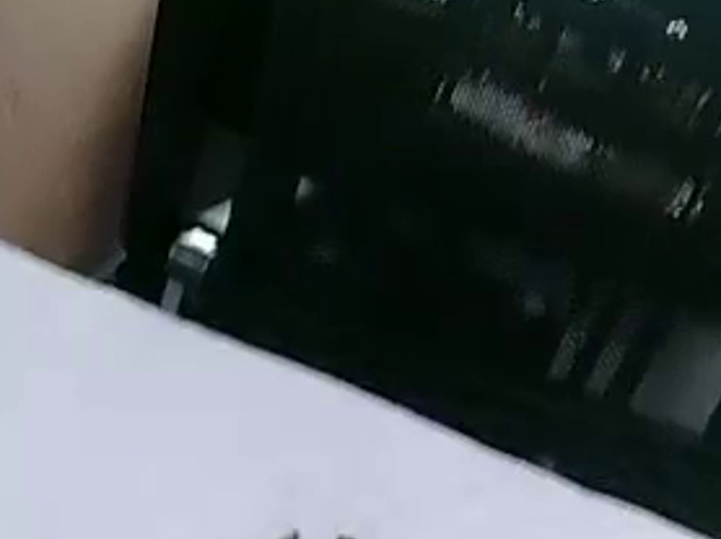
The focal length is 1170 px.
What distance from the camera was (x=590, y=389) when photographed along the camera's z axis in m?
0.66

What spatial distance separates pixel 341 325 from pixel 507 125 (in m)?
0.16

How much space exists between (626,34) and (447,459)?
22.8cm

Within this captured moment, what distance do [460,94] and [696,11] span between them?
0.13m

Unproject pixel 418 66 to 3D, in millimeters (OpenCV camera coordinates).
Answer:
(29, -101, 590)

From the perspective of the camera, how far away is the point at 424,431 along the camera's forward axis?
0.42 metres

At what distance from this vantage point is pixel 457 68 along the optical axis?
1.904 ft

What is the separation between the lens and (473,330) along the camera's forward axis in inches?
25.72

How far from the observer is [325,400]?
16.35 inches

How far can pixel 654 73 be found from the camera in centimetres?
53.7

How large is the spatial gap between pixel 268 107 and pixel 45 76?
48.3 centimetres

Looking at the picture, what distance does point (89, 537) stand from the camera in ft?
1.03

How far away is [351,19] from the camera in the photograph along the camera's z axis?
1.978 ft

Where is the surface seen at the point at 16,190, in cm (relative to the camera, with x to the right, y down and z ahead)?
(-31.3, -7.1, 107.9)

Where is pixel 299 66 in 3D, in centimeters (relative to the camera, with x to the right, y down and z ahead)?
(-3.3, -10.9, 63.6)

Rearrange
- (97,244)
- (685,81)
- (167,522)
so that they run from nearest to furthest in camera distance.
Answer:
(167,522) < (685,81) < (97,244)

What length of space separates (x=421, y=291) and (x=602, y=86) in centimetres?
16.1

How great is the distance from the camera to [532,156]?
0.59 metres

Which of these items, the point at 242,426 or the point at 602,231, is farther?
the point at 602,231

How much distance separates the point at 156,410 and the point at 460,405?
327mm

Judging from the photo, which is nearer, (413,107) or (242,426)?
(242,426)

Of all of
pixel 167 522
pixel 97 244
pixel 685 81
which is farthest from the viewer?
pixel 97 244

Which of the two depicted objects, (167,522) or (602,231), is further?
(602,231)
